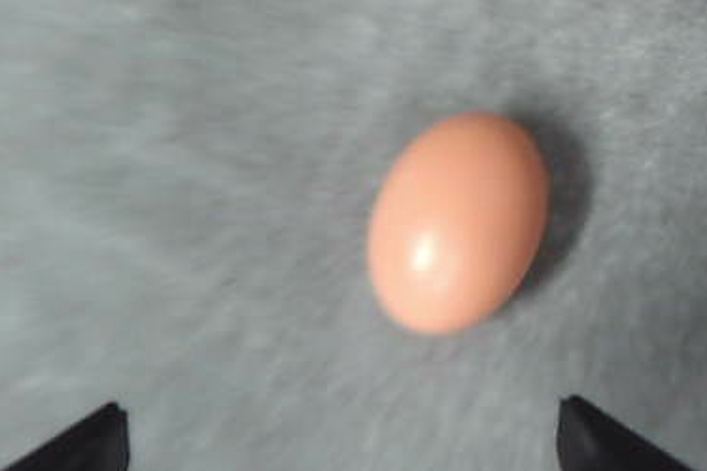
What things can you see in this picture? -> There is a brown egg on a grey surface, with two dark gripper tips at the bottom edge.
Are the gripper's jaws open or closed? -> The jaws look open, with a wide gap between them.
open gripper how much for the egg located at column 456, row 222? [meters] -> 0.043
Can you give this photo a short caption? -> Brown egg on grey surface
